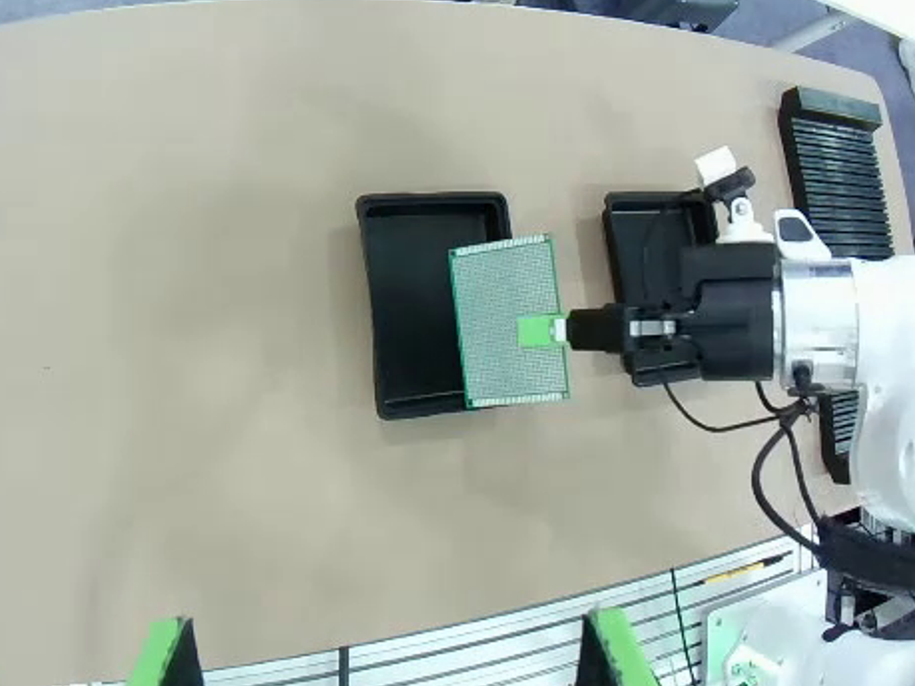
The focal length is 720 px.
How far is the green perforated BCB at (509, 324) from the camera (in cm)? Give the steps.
Real size ~ 11.9 cm
Edges: (500, 241), (519, 403)
Size in pixels = sqrt((519 - 500)**2 + (403 - 241)**2) = 163 px
Depth = focal length * real size / size in pixels = 720 * 11.9 / 163 = 52.6 cm
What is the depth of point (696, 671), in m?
0.883
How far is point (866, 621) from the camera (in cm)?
187.9
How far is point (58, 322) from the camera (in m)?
0.551
